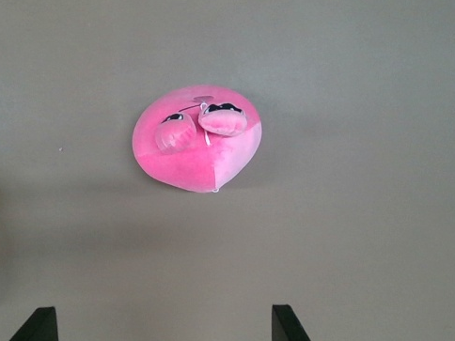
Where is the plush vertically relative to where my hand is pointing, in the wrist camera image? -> 77 mm up
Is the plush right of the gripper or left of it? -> right
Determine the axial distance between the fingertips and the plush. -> 293 mm
